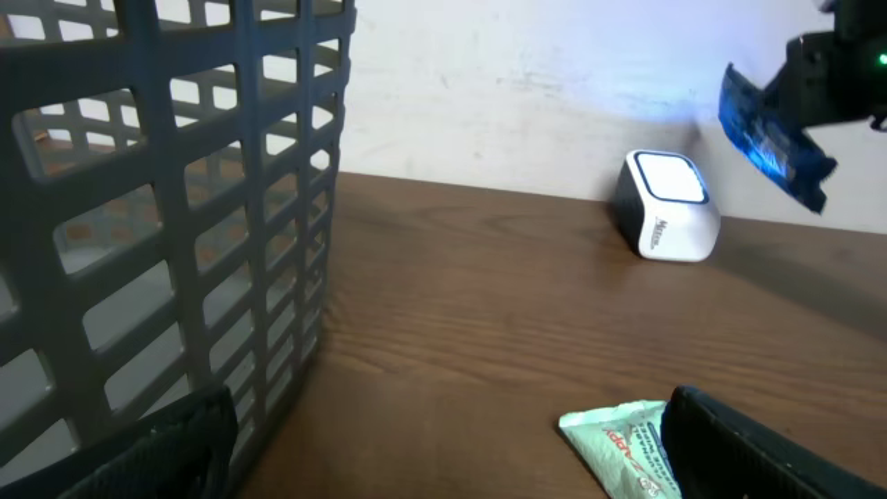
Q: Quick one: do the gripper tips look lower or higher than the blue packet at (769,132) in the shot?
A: lower
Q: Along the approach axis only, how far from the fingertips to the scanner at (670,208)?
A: 37.0cm
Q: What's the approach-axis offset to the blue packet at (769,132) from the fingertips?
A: 31.1cm
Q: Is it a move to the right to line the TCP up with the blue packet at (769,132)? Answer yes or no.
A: yes
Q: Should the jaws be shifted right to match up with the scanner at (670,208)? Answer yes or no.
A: yes
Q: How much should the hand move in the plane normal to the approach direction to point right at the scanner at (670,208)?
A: right 23.5cm, down 9.5cm
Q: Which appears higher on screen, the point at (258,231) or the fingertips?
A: the point at (258,231)
